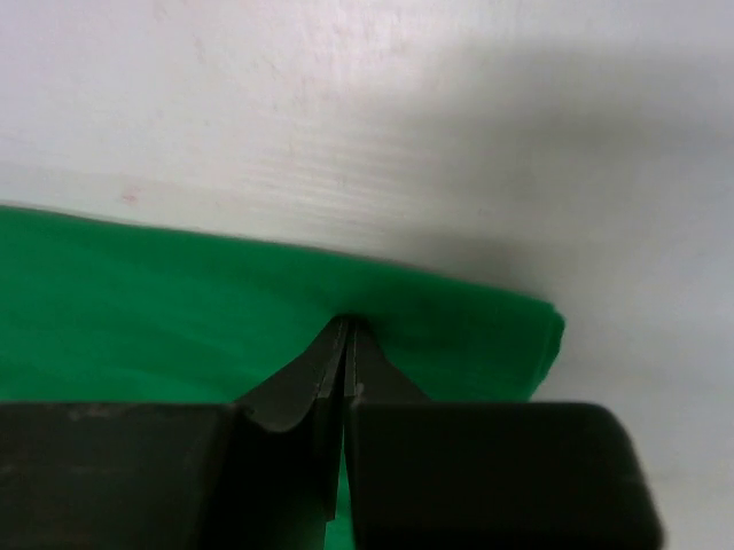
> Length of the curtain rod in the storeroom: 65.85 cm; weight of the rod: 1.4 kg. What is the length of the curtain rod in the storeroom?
65.85 cm
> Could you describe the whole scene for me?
The view looks down at a pale, whitish surface with soft grey shadows on it. A piece of green fabric lies across the left and middle of the view, and the dark jaws of a gripper reach in from the bottom over it. The picture is a little blurry.
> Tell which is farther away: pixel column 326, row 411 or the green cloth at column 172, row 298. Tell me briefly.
The green cloth at column 172, row 298 is deeper.
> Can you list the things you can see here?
A green cloth, a pale surface and the dark jaws of a gripper.
